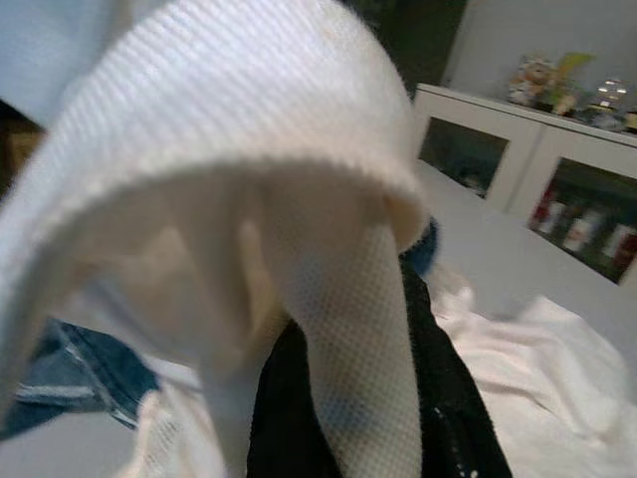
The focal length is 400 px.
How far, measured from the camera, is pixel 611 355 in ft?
1.304

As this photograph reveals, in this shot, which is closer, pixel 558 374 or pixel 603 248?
pixel 558 374

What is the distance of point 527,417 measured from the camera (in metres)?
0.320

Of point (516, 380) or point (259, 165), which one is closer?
point (259, 165)

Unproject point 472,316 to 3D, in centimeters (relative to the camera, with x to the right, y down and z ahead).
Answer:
(16.0, 8.5, 42.4)

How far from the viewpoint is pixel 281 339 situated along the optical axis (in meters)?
0.071

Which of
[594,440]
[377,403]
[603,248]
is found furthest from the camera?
[603,248]

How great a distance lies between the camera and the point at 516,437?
303mm

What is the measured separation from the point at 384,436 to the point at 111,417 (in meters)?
0.260

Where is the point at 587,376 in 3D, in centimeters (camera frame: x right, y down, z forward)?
(24.3, 12.9, 36.5)

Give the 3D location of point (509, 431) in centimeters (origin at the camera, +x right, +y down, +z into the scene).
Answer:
(14.4, 15.0, 30.7)

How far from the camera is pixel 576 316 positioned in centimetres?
44.0

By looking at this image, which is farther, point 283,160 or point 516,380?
point 516,380

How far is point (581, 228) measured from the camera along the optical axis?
1.115 metres

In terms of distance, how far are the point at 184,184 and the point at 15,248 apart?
0.026 metres

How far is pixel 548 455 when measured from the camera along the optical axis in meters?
0.292

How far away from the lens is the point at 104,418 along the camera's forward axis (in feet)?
0.829

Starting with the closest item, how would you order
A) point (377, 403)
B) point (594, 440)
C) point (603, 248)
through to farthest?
point (377, 403) → point (594, 440) → point (603, 248)

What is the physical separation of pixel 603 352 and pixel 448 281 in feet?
0.539

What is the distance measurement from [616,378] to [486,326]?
11.7cm

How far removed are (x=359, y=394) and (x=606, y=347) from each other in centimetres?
46.1

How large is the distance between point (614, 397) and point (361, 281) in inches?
16.13

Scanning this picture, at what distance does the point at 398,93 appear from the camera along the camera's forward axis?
68 millimetres
